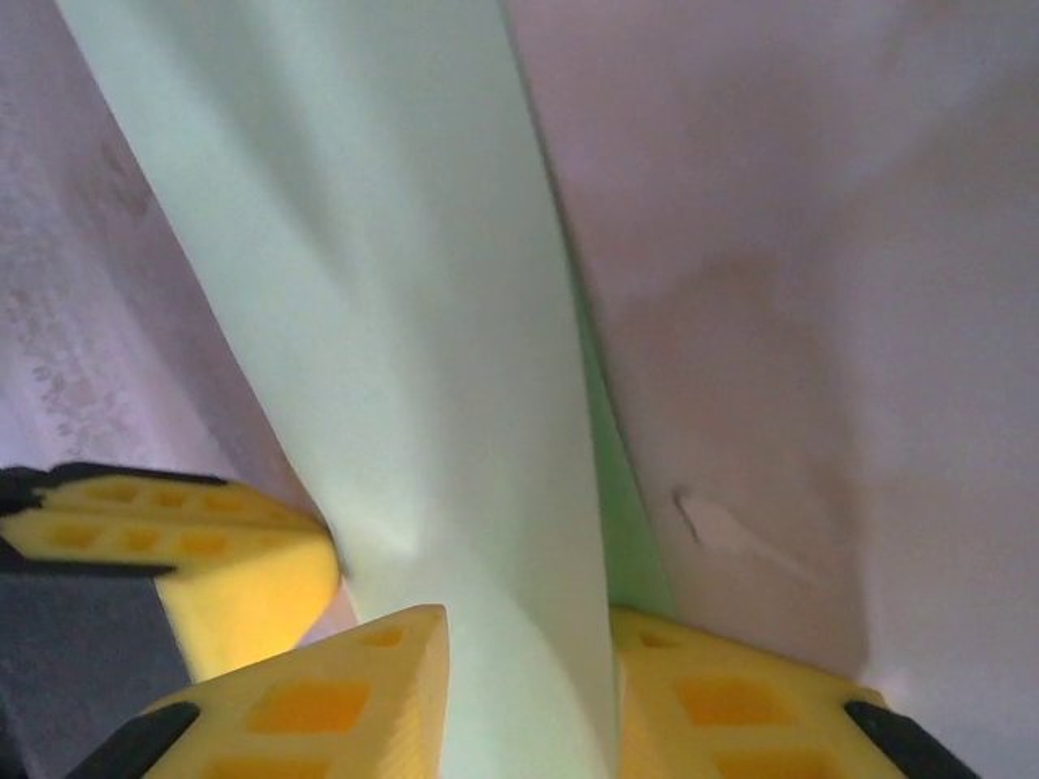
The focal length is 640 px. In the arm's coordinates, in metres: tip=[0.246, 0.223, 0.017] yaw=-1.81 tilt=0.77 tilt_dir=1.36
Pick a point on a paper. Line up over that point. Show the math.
Paper: pixel (336, 153)
Where the gripper would land: (555, 612)
Offset right in the picture: about -0.043 m
Offset up in the picture: about 0.063 m
Picture right, in the arm's axes = (cos(yaw), sin(yaw)) = (cos(-1.81), sin(-1.81)) = (-0.237, -0.972)
Picture up, in the arm's axes = (-sin(yaw), cos(yaw)) = (0.972, -0.237)
Move = offset right * picture right + offset up * picture up = -0.043 * (-0.237, -0.972) + 0.063 * (0.972, -0.237) = (0.071, 0.027) m
Goal = tip + move = (0.246, 0.223) + (0.071, 0.027) = (0.317, 0.250) m
Length of the move = sqrt(0.071^2 + 0.027^2) = 0.076 m
Lined up before the move (within 0.02 m)? 0.076 >= 0.02, so no
